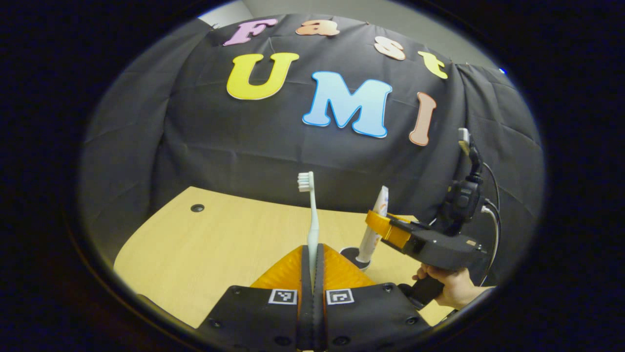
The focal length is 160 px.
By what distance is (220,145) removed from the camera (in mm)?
705

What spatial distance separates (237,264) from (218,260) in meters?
0.057

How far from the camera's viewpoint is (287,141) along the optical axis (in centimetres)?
72.9

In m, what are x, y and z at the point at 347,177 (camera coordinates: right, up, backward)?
(0.182, 0.023, -0.797)

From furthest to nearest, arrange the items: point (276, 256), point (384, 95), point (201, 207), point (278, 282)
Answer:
point (384, 95) → point (201, 207) → point (276, 256) → point (278, 282)

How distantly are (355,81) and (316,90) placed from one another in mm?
221

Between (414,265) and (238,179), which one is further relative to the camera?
(238,179)

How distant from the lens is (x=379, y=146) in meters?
0.748

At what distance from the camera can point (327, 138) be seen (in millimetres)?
734

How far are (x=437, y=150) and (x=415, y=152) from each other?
0.710 feet

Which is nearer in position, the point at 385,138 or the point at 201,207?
the point at 201,207

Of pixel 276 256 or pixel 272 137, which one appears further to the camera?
pixel 272 137

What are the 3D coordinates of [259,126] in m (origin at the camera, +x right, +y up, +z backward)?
(-0.262, 0.303, -0.695)

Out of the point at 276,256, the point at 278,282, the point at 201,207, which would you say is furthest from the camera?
the point at 201,207

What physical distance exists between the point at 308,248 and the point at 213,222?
50.2 cm

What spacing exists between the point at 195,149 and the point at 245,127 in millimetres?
349

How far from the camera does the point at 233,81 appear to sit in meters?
0.591

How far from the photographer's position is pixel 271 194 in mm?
813

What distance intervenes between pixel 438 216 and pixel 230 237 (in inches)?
50.79

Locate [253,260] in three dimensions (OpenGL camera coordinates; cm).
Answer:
(-15.9, -24.3, -35.2)

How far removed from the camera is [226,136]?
0.693m

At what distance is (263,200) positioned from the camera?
82.0 cm

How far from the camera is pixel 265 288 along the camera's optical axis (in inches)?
2.39
